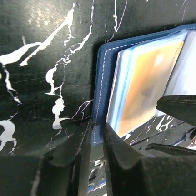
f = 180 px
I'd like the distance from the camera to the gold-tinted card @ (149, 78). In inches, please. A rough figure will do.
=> Approximately 5 in.
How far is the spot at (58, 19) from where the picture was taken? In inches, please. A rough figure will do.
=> Approximately 3 in.
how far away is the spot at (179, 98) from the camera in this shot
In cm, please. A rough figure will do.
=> Approximately 14 cm.
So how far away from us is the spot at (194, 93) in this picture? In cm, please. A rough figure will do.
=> Approximately 20 cm.
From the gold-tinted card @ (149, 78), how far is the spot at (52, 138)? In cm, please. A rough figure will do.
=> Approximately 9 cm.
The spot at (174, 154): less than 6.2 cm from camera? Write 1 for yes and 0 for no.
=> 0
